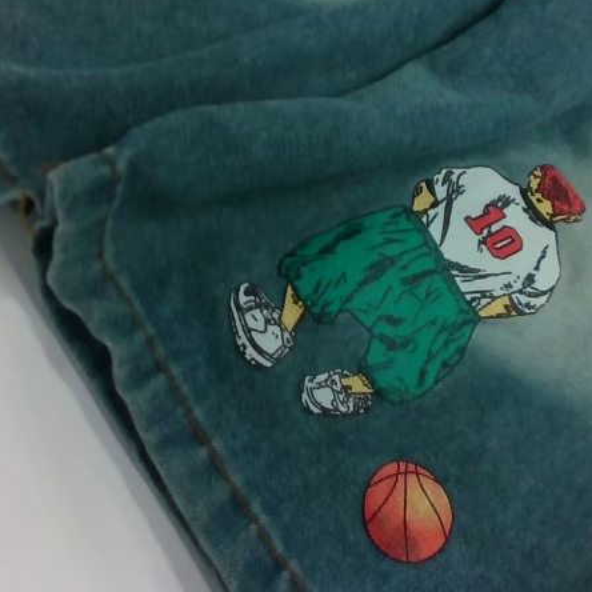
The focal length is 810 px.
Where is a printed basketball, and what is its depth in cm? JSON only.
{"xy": [407, 514], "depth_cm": 22.3}
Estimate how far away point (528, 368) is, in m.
0.265
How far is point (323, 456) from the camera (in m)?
0.219
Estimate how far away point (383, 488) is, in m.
0.223
